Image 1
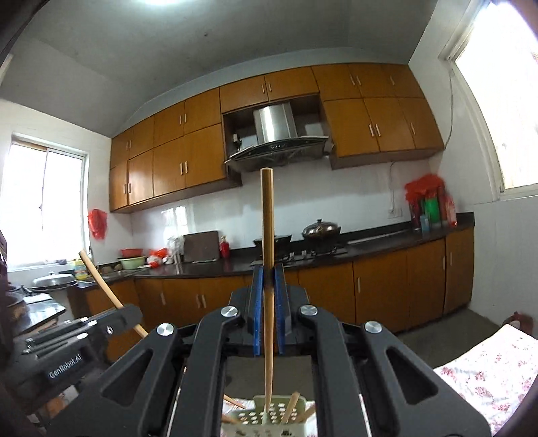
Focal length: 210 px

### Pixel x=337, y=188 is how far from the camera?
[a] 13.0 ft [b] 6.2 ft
[b]

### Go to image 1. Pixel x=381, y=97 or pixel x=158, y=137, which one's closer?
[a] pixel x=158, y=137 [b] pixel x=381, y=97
[b]

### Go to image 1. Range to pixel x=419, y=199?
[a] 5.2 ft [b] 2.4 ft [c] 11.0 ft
[a]

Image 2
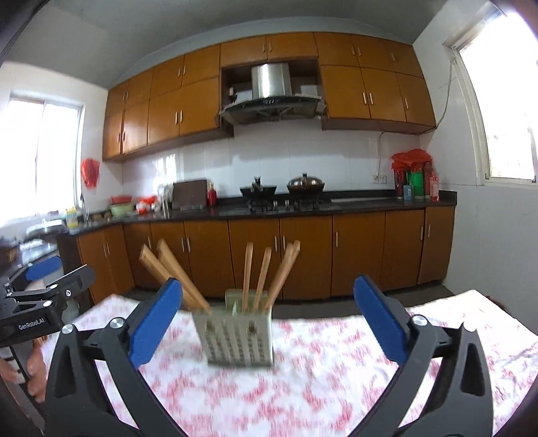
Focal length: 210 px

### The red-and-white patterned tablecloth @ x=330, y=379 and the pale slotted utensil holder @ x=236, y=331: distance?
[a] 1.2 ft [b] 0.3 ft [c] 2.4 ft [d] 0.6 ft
[d]

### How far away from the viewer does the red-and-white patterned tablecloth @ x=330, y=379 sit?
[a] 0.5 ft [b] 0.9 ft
[b]

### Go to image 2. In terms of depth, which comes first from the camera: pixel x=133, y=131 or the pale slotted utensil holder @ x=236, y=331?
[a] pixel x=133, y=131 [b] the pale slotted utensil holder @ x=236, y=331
[b]

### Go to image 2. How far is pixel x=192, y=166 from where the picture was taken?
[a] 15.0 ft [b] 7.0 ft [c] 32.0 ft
[b]

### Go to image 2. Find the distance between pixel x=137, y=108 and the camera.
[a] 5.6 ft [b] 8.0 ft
[a]

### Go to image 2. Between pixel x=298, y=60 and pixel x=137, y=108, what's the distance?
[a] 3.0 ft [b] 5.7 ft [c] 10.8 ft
[b]

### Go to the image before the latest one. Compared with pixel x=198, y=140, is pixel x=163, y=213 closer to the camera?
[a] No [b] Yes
[a]

